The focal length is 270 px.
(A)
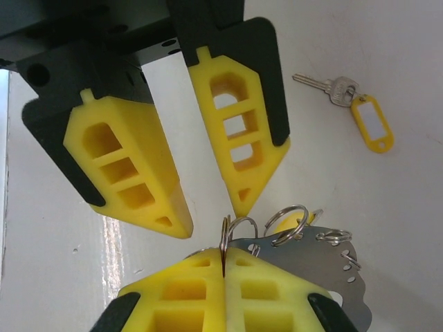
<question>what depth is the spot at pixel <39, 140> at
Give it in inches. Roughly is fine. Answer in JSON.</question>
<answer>{"value_in": 3}</answer>
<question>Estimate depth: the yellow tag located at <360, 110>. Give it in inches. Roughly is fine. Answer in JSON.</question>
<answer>{"value_in": 8}</answer>
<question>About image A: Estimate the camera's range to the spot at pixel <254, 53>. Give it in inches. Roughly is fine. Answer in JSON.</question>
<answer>{"value_in": 3}</answer>
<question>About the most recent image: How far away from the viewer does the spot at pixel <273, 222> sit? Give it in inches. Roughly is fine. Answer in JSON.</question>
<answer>{"value_in": 8}</answer>
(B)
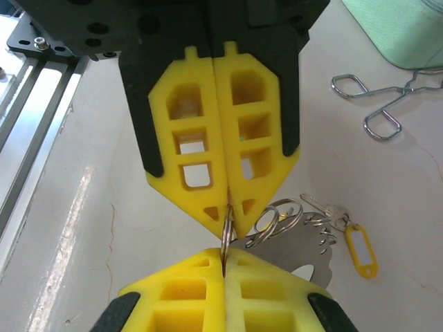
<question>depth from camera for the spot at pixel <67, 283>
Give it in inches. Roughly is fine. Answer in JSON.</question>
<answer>{"value_in": 8}</answer>
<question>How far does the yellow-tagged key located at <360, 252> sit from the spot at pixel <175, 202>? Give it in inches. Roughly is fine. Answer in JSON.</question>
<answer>{"value_in": 9}</answer>
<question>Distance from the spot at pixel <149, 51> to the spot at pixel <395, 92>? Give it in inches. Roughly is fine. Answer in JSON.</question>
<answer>{"value_in": 15}</answer>
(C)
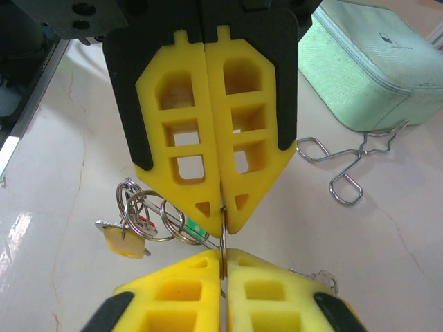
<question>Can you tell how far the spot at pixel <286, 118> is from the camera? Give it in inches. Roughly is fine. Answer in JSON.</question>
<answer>{"value_in": 3}</answer>
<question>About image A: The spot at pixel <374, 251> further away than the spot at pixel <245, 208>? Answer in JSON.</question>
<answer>{"value": true}</answer>
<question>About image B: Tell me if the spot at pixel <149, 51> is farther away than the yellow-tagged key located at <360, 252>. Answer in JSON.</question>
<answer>{"value": false}</answer>
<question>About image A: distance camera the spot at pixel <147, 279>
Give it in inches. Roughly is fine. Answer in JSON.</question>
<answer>{"value_in": 3}</answer>
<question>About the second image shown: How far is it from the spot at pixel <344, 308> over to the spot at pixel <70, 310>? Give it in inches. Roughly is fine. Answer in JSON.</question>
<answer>{"value_in": 8}</answer>
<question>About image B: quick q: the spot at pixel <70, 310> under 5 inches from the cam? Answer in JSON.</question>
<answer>{"value": false}</answer>
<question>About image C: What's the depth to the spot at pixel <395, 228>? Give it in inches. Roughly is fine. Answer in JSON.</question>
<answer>{"value_in": 13}</answer>
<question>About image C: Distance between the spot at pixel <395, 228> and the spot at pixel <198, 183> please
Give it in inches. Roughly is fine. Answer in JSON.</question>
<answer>{"value_in": 13}</answer>
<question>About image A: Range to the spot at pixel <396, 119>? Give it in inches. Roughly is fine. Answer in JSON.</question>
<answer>{"value_in": 8}</answer>
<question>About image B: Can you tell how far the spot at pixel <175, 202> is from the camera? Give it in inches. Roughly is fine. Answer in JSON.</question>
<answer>{"value_in": 3}</answer>
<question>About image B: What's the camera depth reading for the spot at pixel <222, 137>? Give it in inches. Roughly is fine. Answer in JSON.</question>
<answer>{"value_in": 3}</answer>
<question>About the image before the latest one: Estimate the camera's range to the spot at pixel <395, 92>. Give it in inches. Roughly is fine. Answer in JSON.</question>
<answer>{"value_in": 14}</answer>
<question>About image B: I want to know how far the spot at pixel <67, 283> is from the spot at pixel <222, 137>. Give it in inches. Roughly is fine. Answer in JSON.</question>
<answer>{"value_in": 7}</answer>
